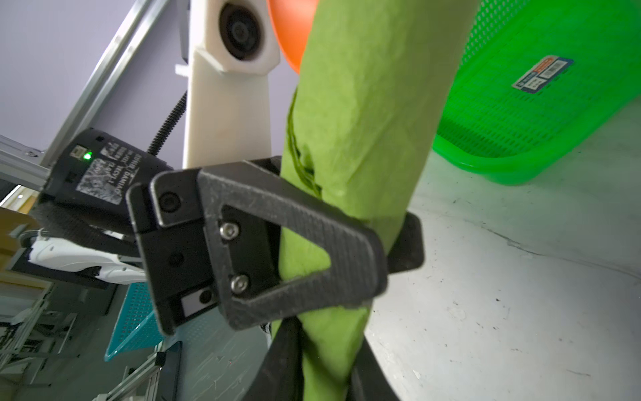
Picture the gripper moving 100 millimeters forward the way it points: would its fingertips end up past the neon-green perforated tray at (x=538, y=121)? (Y/N)

N

Horizontally in the photo, is the path from the neon-green perforated tray at (x=538, y=121) to the napkin at (x=364, y=121) to the right or to the left?

left

depth check: moving the napkin at (x=364, y=121) to the neon-green perforated tray at (x=538, y=121), does it go closer to the camera or farther from it?

farther

